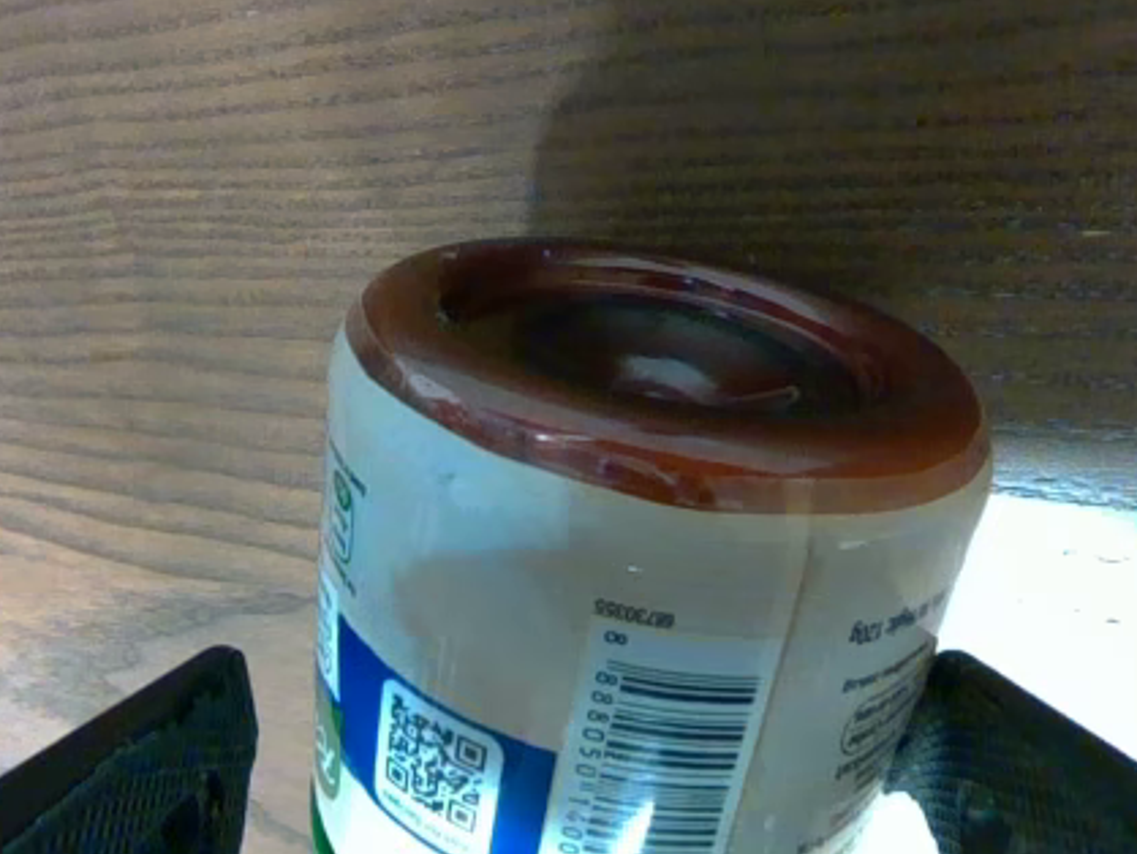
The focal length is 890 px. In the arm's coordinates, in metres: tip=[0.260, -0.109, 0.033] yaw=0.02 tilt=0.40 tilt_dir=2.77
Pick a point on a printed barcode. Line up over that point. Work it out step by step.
Printed barcode: pixel (651, 768)
Where the gripper would land: (568, 699)
Offset right in the picture ≈ 0.013 m
Offset up in the picture ≈ 0.010 m (measured parallel to the ground, though from here the point appears below the landing spot)
Picture right, in the arm's axes = (cos(yaw), sin(yaw)) = (cos(0.02), sin(0.02)) = (1.000, 0.020)
Picture up, in the arm's axes = (-sin(yaw), cos(yaw)) = (-0.020, 1.000)
Move = offset right × picture right + offset up × picture up = 0.013 × (1.000, 0.020) + 0.010 × (-0.020, 1.000) = (0.013, 0.010) m
New position = tip + move = (0.260, -0.109) + (0.013, 0.010) = (0.273, -0.099) m
Length of the move = √(0.013² + 0.010²) = 0.016 m
Already lined up (within 0.02 m)? 0.016 < 0.02, so yes
